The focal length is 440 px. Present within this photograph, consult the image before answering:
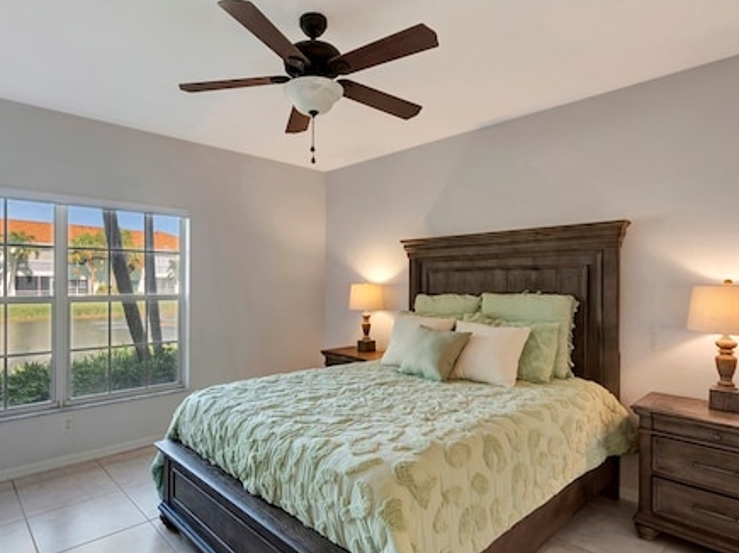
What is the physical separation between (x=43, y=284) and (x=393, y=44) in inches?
125

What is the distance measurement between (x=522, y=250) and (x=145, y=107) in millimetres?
3064

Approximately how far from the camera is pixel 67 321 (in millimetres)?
3357

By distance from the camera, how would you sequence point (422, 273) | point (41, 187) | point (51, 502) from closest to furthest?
point (51, 502) < point (41, 187) < point (422, 273)

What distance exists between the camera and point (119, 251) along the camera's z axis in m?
3.69

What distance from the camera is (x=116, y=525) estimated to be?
2.47 meters

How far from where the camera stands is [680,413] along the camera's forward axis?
7.97ft

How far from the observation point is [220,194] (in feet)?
13.8

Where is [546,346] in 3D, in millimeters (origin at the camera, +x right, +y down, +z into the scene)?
(1138, 464, 2938)

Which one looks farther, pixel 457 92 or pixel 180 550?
pixel 457 92

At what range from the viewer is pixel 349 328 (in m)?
4.92

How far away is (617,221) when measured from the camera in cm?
304

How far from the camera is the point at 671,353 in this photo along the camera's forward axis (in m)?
2.87

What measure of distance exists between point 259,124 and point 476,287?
226 centimetres

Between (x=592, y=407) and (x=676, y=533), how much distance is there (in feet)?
2.34

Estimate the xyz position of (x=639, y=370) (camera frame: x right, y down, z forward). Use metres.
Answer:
(1.76, 0.62, 2.99)

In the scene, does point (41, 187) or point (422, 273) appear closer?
point (41, 187)

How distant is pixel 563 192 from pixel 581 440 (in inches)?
69.7

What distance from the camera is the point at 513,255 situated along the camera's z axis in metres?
3.55

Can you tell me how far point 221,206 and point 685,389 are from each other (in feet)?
12.8

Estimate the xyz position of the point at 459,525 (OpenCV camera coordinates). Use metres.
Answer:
(0.33, 0.93, 1.65)

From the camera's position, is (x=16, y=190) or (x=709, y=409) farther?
(x=16, y=190)

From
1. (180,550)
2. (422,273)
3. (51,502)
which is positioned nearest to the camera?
(180,550)
